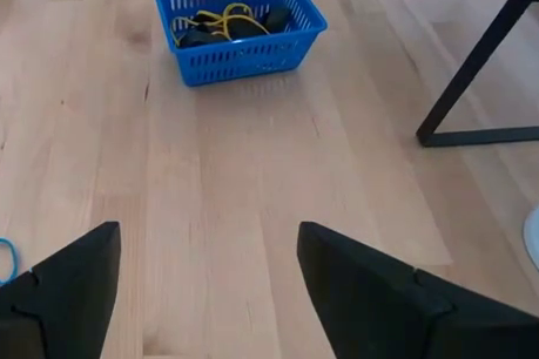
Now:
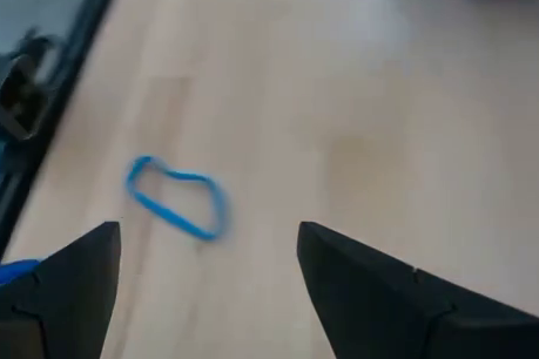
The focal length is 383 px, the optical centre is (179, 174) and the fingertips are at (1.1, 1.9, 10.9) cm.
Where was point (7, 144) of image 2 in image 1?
out of view
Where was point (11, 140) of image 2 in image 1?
out of view
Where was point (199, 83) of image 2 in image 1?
[4, 163]
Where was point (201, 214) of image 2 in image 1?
[0, 268]
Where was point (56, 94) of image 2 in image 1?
out of view
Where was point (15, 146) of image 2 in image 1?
out of view
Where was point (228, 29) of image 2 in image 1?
[29, 119]
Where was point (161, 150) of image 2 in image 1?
out of view
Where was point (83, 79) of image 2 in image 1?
out of view
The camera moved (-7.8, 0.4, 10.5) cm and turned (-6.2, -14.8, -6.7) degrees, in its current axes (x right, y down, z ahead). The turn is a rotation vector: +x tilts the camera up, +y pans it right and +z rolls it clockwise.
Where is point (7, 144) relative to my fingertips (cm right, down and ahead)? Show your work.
In image 1: out of view, so can't triangulate
Depth ≈ 27.1 cm
Right of the camera = (x - centre x) · depth / focal length = (7 - 179) · 27.1 / 383 = -12.2 cm
Down from the camera = (y - centre y) · depth / focal length = (144 - 174) · 27.1 / 383 = -2.1 cm
Offset = (right, down, depth) - fingertips = (-12.2, -2.1, 27.1) - (1.1, 1.9, 10.9) = (-13.3, -4.0, 16.2) cm
Would closing now pinch that exact spot? no
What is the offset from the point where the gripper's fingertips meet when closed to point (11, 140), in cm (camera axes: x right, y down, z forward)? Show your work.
In image 1: out of view, so can't triangulate
Depth ≈ 25.6 cm
Right of the camera = (x - centre x) · depth / focal length = (11 - 179) · 25.6 / 383 = -11.2 cm
Down from the camera = (y - centre y) · depth / focal length = (140 - 174) · 25.6 / 383 = -2.3 cm
Offset = (right, down, depth) - fingertips = (-11.2, -2.3, 25.6) - (1.1, 1.9, 10.9) = (-12.3, -4.2, 14.7) cm
Would closing now pinch that exact spot? no
